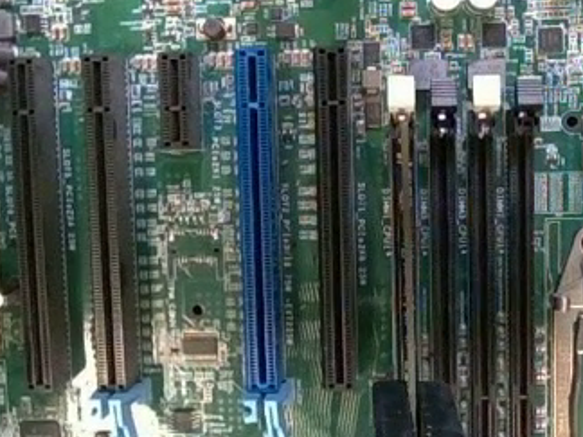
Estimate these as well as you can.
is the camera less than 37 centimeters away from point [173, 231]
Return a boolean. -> True
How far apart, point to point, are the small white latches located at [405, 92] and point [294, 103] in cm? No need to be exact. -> About 4 centimeters.
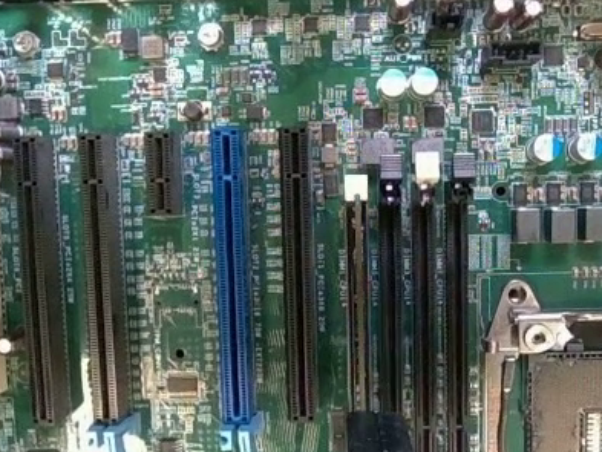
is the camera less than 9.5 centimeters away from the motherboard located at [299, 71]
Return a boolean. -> False
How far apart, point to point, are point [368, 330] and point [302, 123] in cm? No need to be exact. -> About 7 centimeters.
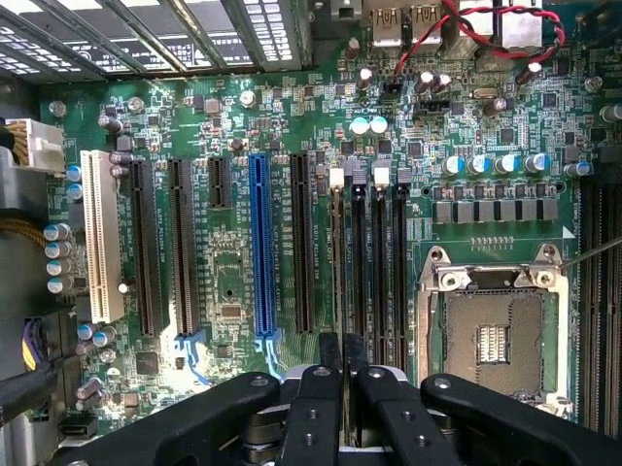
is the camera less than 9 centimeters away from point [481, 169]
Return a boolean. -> False
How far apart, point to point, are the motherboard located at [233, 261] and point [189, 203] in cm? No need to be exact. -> About 4 centimeters.
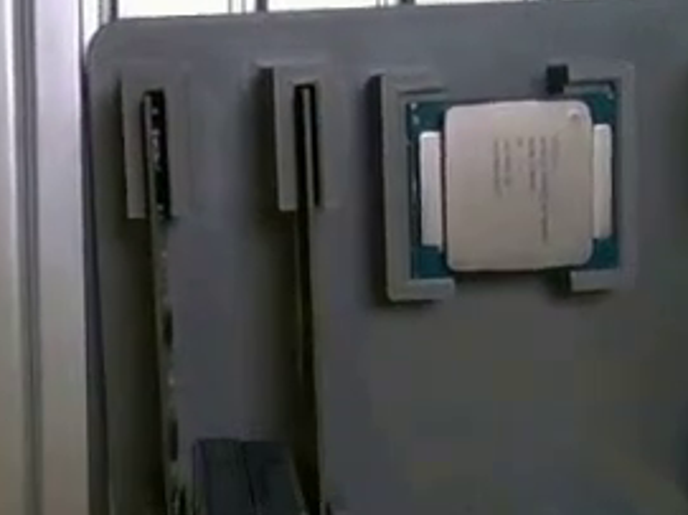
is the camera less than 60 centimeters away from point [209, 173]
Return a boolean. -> True
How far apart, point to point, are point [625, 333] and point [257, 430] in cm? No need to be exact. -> About 10 centimeters.
